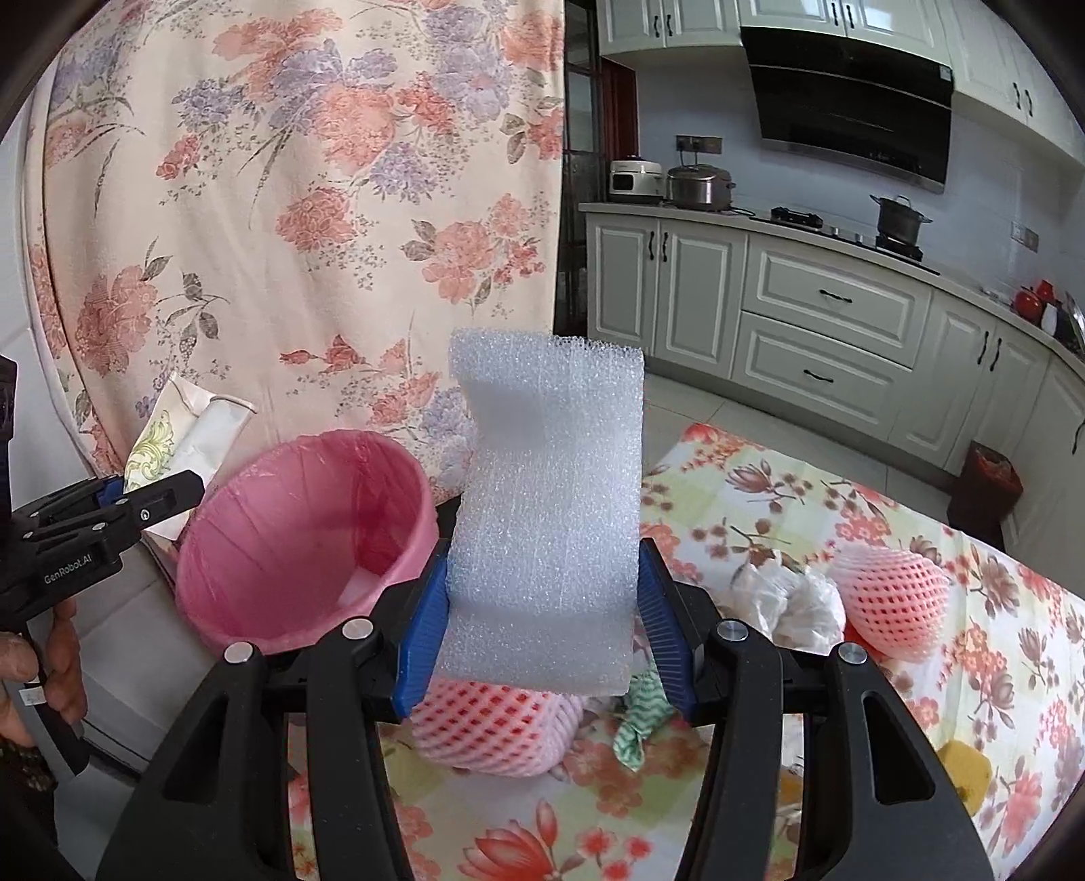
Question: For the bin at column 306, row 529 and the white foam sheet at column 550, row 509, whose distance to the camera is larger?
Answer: The bin

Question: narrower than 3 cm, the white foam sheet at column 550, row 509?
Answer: No

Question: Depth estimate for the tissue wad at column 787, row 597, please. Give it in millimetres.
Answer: 226 mm

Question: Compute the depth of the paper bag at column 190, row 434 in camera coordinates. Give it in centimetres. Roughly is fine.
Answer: 16 cm

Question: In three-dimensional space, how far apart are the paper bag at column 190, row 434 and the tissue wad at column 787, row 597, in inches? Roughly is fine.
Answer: 14 in

